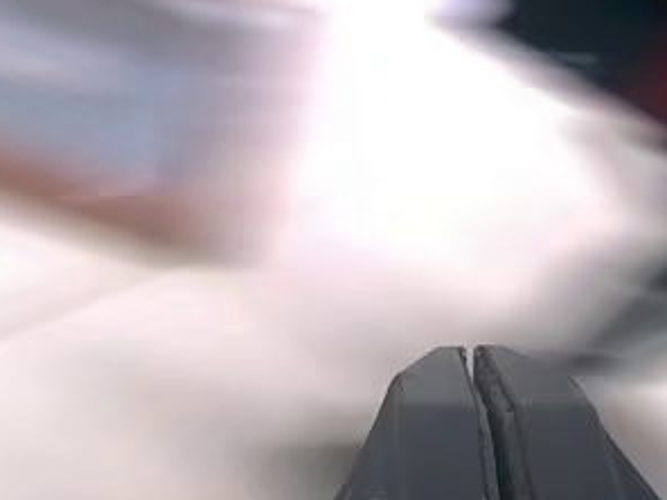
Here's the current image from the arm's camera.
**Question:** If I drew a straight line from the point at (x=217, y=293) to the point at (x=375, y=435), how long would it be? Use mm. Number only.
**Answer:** 253

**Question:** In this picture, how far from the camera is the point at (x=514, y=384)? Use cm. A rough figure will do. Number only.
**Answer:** 8

